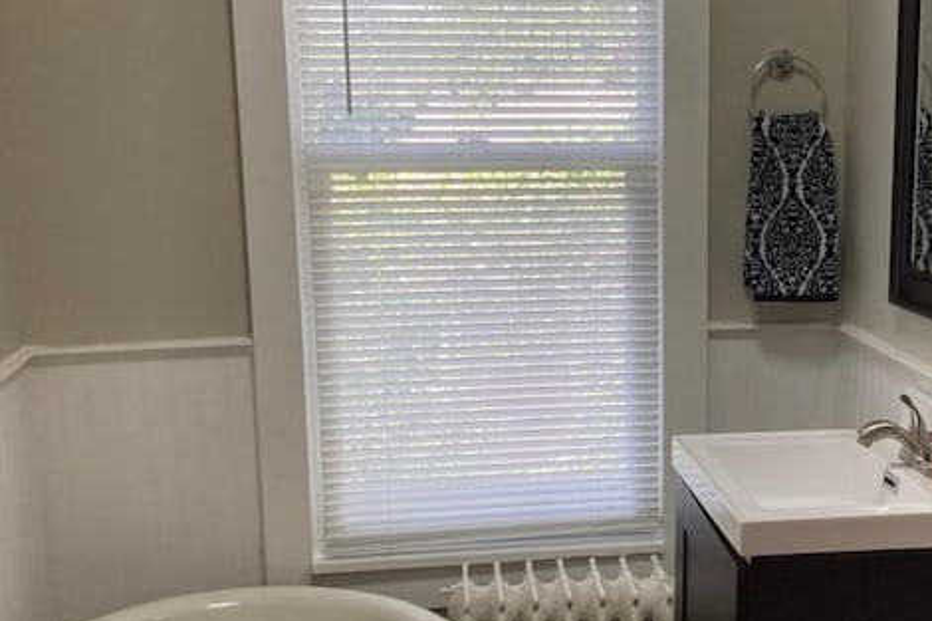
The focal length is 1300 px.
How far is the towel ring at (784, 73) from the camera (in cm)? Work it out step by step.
Opposite edges: (749, 88), (825, 88)
Physical size ≈ 15.3 cm
Apparent size = 825 − 749 = 76 px
Distance = focal length × physical size / apparent size = 1300 × 15.3 / 76 = 261.7 cm
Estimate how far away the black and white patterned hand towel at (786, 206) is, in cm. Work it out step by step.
Opposite edges: (794, 111), (792, 303)
Physical size ≈ 38.6 cm
Apparent size = √((794 − 792)² + (303 − 111)²) = 192 px
Distance = focal length × physical size / apparent size = 1300 × 38.6 / 192 = 261.4 cm
